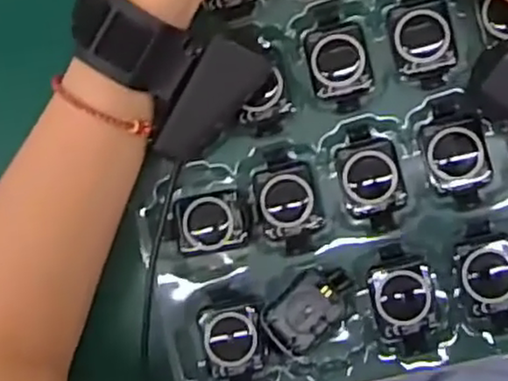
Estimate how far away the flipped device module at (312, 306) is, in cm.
35.3
